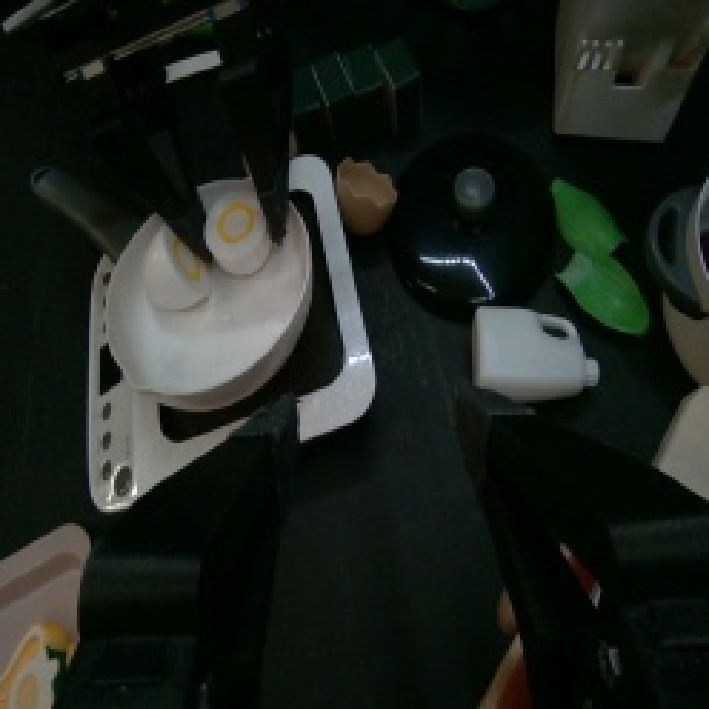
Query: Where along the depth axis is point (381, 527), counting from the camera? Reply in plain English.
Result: Close to 24 centimetres.
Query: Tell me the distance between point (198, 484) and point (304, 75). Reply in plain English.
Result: Roughly 28 centimetres in a straight line.
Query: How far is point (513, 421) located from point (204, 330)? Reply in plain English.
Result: I'd say 19 centimetres.
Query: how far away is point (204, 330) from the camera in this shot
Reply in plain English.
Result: Estimated at 26 centimetres.
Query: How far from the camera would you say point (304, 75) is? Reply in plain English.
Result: Its depth is about 32 centimetres.
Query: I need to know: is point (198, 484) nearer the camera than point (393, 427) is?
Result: Yes.
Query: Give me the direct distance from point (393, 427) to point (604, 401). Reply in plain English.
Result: Somewhere around 12 centimetres.
